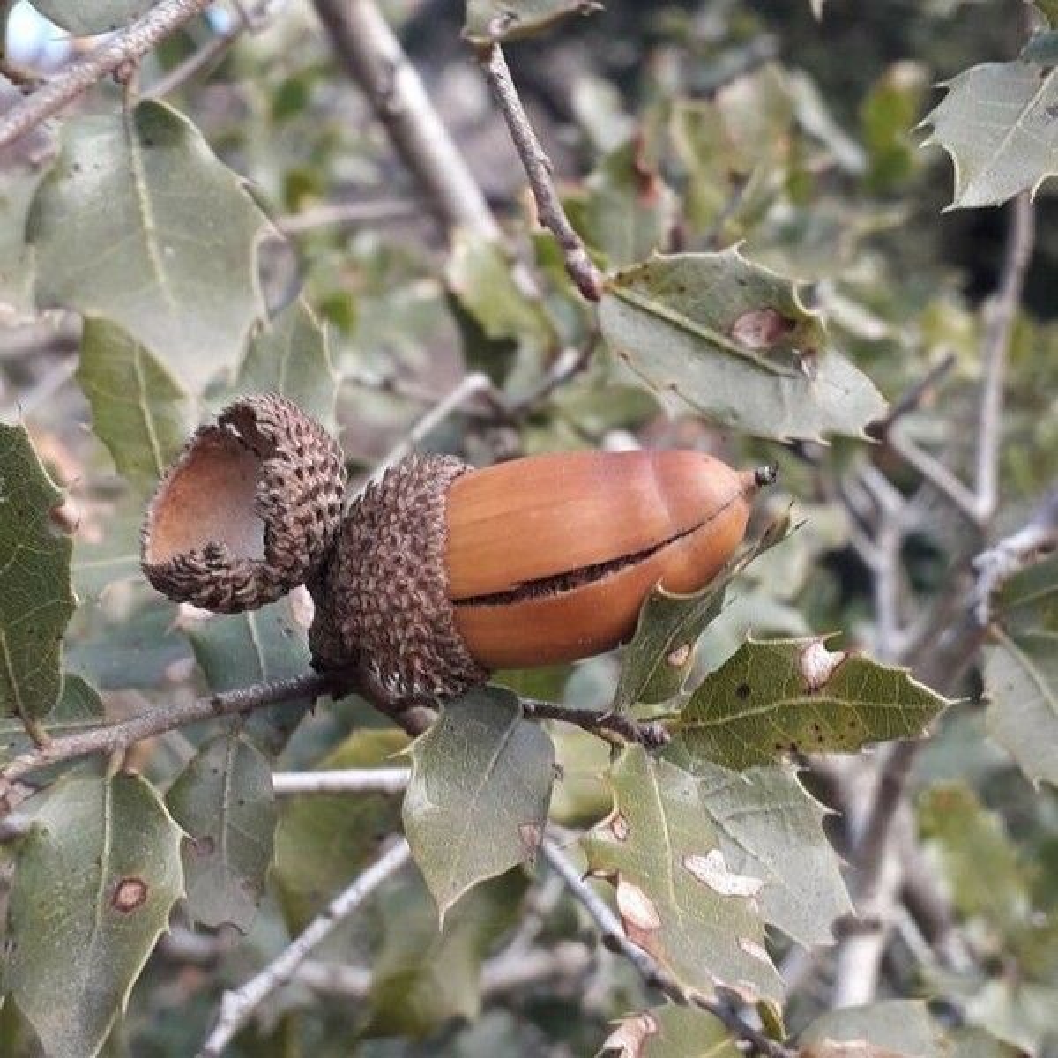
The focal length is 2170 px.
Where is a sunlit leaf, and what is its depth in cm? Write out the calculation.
Pixel: (799, 706)
Edges: (672, 723), (937, 695)
Span in pixels = sqrt((937 - 672)**2 + (723 - 695)**2) = 266 px
Physical span ~ 2.2 cm
Distance from the camera = focal length * physical span / span in pixels = 2170 * 2.2 / 266 = 17.9 cm
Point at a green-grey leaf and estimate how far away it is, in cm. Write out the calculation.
Pixel: (152, 238)
Edges: (78, 119), (230, 369)
Span in pixels = sqrt((230 - 78)**2 + (369 - 119)**2) = 293 px
Physical span ~ 2.9 cm
Distance from the camera = focal length * physical span / span in pixels = 2170 * 2.9 / 293 = 21.5 cm
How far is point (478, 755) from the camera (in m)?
0.175
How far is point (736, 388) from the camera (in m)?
0.198
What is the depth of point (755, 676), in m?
0.180
